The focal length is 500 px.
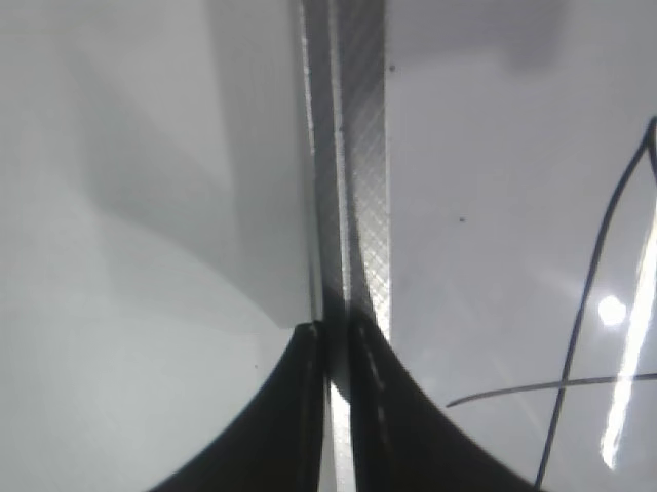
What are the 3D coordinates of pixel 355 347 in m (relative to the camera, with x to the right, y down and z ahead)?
(0.006, 0.024, 0.103)

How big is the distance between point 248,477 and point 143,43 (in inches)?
4.38

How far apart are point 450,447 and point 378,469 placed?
0.011 meters

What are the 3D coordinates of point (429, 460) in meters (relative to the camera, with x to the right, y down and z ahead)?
(0.013, 0.031, 0.067)

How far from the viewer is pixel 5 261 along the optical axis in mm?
152

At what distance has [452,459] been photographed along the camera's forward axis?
0.221 feet

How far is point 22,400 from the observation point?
0.168 metres

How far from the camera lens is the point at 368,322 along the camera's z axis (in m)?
0.115

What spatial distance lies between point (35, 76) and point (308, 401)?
0.109 metres

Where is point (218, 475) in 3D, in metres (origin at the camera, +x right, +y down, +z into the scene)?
(-0.014, 0.031, 0.064)

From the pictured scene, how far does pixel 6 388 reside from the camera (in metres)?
0.168

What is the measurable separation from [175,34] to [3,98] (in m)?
0.049

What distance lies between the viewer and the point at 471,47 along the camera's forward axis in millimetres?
146

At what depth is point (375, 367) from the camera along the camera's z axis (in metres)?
0.093

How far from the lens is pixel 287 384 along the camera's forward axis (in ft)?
0.290

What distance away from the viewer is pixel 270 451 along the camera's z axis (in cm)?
6.9
